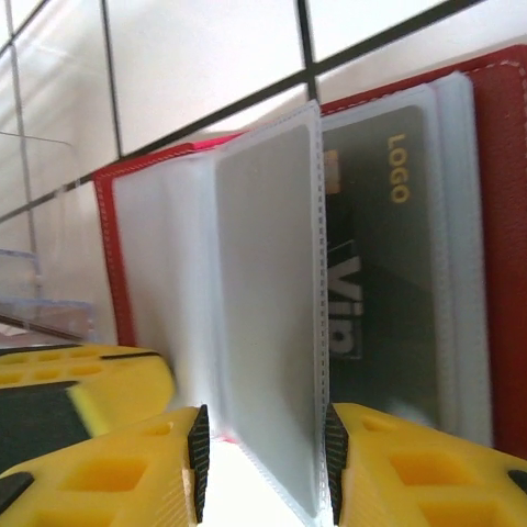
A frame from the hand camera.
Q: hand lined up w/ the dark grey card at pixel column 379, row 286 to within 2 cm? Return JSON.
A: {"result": false}
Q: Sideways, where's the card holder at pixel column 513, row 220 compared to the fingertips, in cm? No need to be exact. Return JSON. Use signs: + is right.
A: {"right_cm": 5}
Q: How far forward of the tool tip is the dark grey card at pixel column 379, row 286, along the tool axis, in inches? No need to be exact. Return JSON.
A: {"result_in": 1}
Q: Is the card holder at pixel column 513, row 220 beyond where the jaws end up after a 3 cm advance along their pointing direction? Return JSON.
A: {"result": false}
